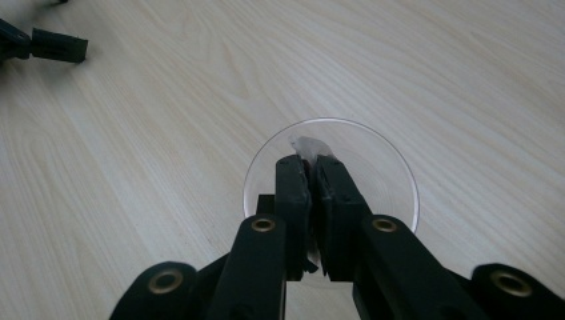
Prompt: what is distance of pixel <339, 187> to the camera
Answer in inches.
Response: 3.3 inches

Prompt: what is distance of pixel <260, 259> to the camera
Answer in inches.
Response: 2.4 inches

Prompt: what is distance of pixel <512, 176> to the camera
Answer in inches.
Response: 8.2 inches

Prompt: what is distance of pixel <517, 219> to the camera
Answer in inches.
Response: 7.7 inches

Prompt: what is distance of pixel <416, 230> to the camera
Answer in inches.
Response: 7.8 inches

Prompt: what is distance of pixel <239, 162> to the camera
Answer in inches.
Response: 8.9 inches

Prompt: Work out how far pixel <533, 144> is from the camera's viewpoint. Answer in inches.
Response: 8.4 inches

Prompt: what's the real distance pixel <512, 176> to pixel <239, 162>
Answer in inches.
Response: 7.9 inches

